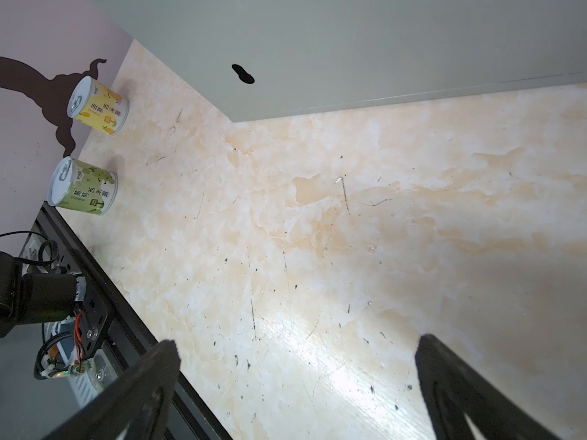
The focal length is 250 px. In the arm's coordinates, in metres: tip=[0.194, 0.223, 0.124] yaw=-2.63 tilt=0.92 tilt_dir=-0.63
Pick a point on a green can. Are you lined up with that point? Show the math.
Green can: pixel (82, 185)
Where the gripper would land if lowered vertically: (365, 325)
Gap right in the image ≈ -0.395 m
Gap up in the image ≈ 0.176 m
Image right, in the arm's axes = (cos(yaw), sin(yaw)) = (cos(-2.63), sin(-2.63)) = (-0.872, -0.490)
Image up, in the arm's axes = (-sin(yaw), cos(yaw)) = (0.490, -0.872)
Move = gap right · image right + gap up · image up = -0.395 · (-0.872, -0.490) + 0.176 · (0.490, -0.872) = (0.431, 0.040) m
New position = tip + move = (0.194, 0.223) + (0.431, 0.040) = (0.625, 0.263) m
Distance to move = √(0.431² + 0.040²) = 0.433 m
Lined up (within 0.02 m)? 0.433 ≥ 0.02, so no
